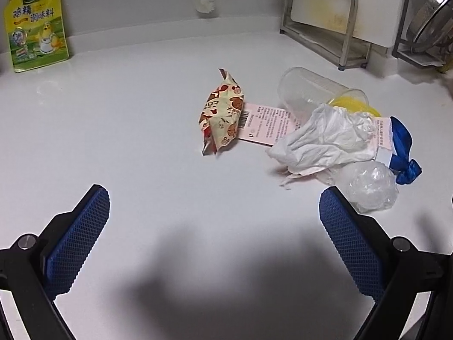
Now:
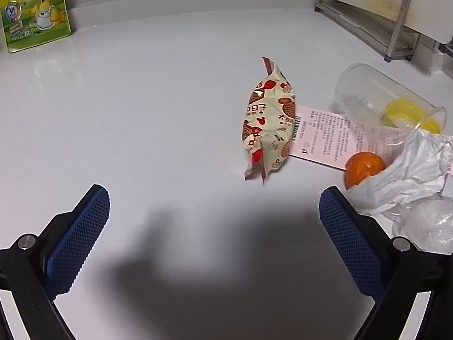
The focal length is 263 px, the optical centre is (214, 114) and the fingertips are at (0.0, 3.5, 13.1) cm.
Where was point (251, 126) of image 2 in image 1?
[206, 115]
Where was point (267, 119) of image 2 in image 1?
[218, 110]
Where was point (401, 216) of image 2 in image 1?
[332, 178]
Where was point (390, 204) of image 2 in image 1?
[319, 166]
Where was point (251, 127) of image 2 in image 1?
[205, 116]
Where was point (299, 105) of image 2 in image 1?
[248, 104]
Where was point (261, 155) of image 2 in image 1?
[210, 131]
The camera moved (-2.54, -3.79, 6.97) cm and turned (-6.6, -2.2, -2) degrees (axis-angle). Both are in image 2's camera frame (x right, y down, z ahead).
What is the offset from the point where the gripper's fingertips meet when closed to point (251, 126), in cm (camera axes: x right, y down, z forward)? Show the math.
Match in image 1: (206, 115)
Lens distortion: small
Without the rotation = (206, 115) rotated by (6.6, 2.2, 2) degrees = (217, 84)
Parallax in y = 84 − 126 = -42 px
Pixels from centre = 84 − 114 = -30 px
Depth = (focal length × move down − pixels from centre × move ahead) / parallax = (263 × (-3.79) − (-30) × 6.97) / (-42) = (-996.77 − (-209.1)) / (-42) = -787.67 / (-42) = 18.8 cm
Right of the camera = (x − centre x) × depth / focal length = (251 − 214) × 18.8 / 263 = 2.6 cm
Down from the camera = (y − centre y) × depth / focal length = (126 − 114) × 18.8 / 263 = 0.9 cm
From the fingertips = (right, down, depth) − fingertips = (2.6, 0.9, 18.8) − (0.0, 3.5, 13.1) = (2.6, -2.6, 5.7) cm
Would the fingertips close on that exact spot? no
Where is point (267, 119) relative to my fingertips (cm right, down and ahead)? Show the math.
Match in image 1: (218, 110)
Lens distortion: small
Without the rotation = (218, 110) rotated by (6.6, 2.2, 2) degrees = (229, 80)
Parallax in y = 80 − 119 = -39 px
Pixels from centre = 80 − 114 = -34 px
Depth = (focal length × move down − pixels from centre × move ahead) / parallax = (263 × (-3.79) − (-34) × 6.97) / (-39) = (-996.77 − (-236.98)) / (-39) = -759.79 / (-39) = 19.5 cm
Right of the camera = (x − centre x) × depth / focal length = (267 − 214) × 19.5 / 263 = 3.9 cm
Down from the camera = (y − centre y) × depth / focal length = (119 − 114) × 19.5 / 263 = 0.4 cm
From the fingertips = (right, down, depth) − fingertips = (3.9, 0.4, 19.5) − (0.0, 3.5, 13.1) = (3.9, -3.1, 6.4) cm
Would the fingertips close on that exact spot? no
